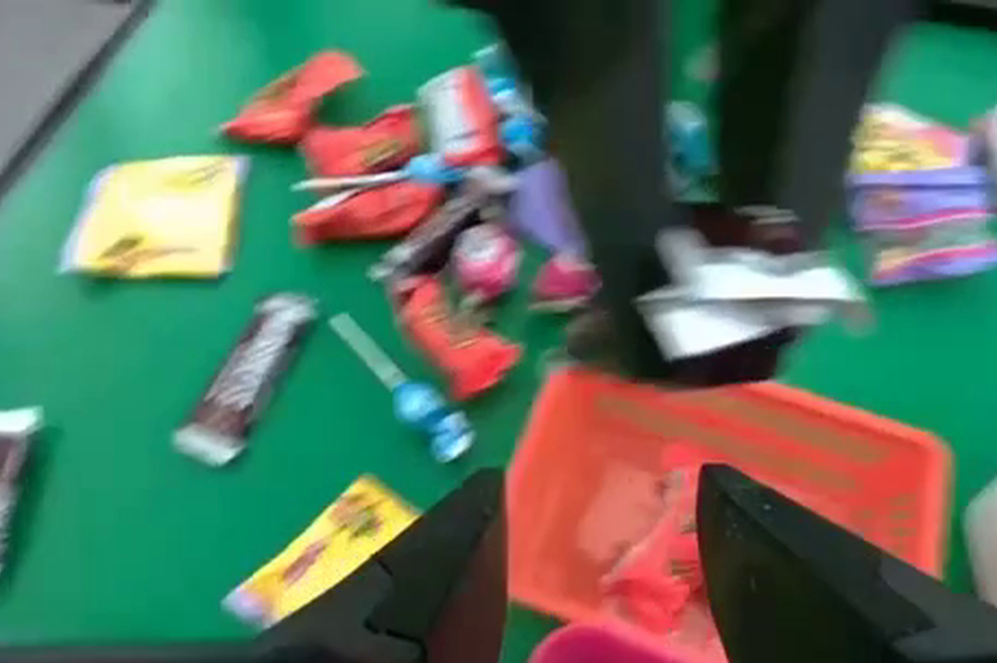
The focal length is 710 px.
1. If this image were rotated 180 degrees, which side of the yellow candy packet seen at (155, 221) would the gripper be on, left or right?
Left.
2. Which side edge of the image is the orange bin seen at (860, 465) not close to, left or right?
Left.
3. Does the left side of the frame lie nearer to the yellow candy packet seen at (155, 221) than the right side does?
Yes.
